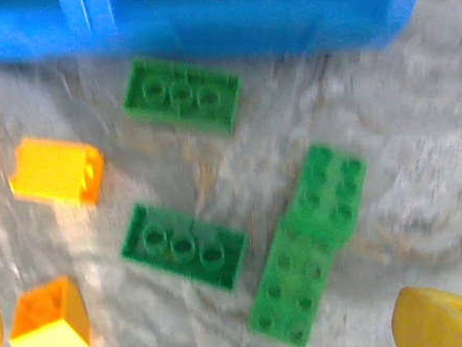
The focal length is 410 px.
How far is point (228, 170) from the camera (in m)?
0.245
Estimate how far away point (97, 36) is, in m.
0.215
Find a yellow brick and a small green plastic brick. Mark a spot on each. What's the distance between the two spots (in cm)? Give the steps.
Yellow brick: at (52, 331), depth ≈ 21.3 cm
Small green plastic brick: at (165, 239), depth ≈ 22.1 cm
Difference in the image plane ≈ 7.5 cm
Depth difference = 22.1 - 21.3 = 0.8 cm
Distance = √(difference in the image plane² + depth difference²) = √(7.5² + 0.8²) = 7.5 cm
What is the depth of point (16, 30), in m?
0.213
